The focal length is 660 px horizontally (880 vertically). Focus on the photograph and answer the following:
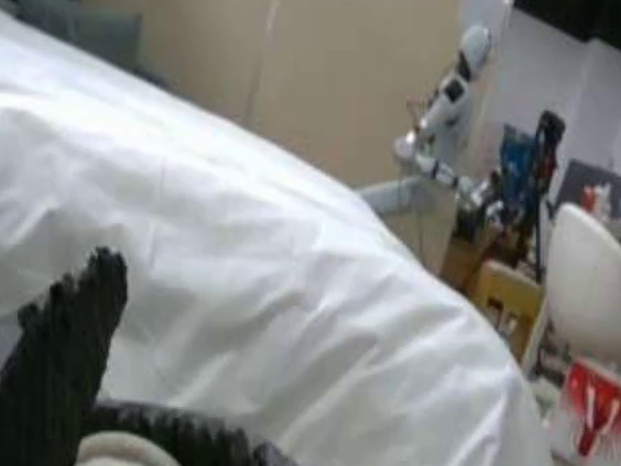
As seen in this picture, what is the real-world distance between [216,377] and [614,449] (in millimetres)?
2352

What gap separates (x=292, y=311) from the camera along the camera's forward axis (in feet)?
1.62

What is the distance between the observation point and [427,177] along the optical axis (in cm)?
313.0

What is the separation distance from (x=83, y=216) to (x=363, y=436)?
238 millimetres

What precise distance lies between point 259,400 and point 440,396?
0.448 feet

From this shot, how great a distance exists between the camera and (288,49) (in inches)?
148.46

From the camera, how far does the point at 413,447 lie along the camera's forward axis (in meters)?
0.48

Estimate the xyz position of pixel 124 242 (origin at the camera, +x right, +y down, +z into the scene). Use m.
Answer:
(-0.135, 0.006, 0.489)

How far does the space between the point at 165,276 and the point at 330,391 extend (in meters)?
0.14

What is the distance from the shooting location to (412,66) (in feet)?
12.35

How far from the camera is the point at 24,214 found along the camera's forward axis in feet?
1.57

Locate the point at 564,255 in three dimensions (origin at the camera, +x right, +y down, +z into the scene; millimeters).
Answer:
(1181, 79, 2975)

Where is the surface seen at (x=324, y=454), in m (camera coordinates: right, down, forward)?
(0.011, 0.123, 0.482)

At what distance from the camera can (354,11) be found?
3.77 meters

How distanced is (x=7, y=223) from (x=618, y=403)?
244.1 cm

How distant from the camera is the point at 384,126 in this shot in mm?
3769

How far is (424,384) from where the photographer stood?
0.49m
